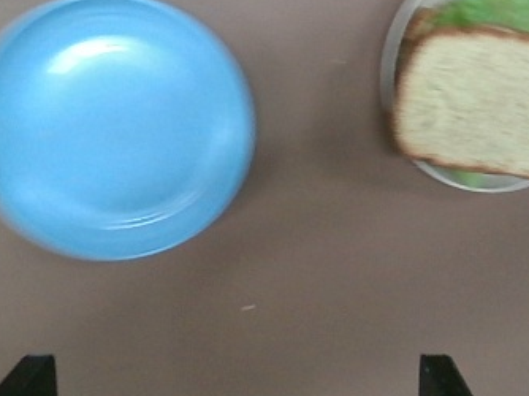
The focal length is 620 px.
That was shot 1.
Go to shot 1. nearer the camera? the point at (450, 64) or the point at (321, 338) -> point at (450, 64)
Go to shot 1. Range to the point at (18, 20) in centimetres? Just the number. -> 43.7
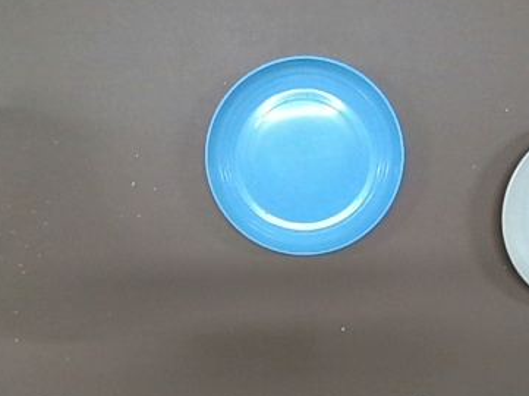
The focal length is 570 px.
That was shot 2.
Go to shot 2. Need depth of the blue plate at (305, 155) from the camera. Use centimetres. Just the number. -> 58.5
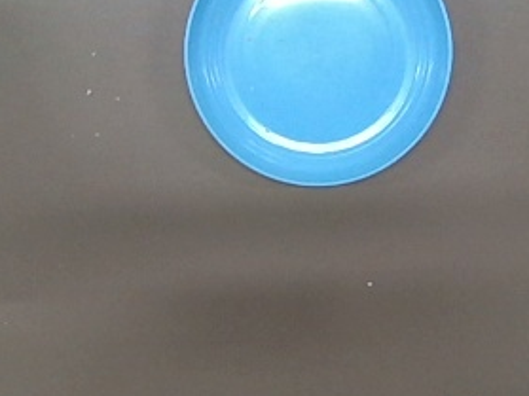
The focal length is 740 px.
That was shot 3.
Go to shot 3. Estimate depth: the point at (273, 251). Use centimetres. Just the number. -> 59.7
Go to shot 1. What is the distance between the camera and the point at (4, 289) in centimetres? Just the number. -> 50.1
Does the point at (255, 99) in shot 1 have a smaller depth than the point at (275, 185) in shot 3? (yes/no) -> yes
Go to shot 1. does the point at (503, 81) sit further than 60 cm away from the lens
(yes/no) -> no
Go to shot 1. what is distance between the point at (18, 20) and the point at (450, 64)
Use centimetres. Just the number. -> 31.5
